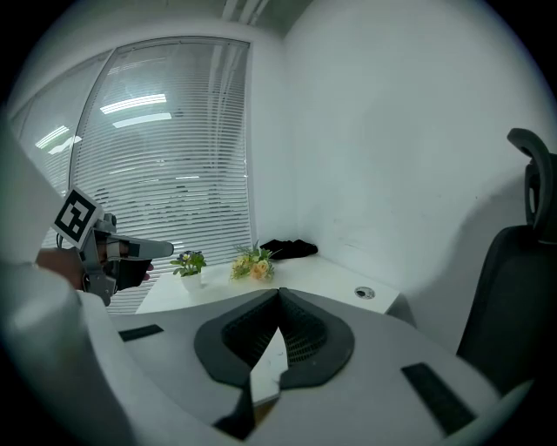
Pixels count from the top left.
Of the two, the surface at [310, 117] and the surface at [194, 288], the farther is the surface at [310, 117].
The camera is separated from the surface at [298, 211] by 79.8 cm.
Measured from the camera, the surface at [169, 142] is 47.0 cm away.
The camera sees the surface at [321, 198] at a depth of 61.8 cm.
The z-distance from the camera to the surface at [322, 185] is 60.4 cm.
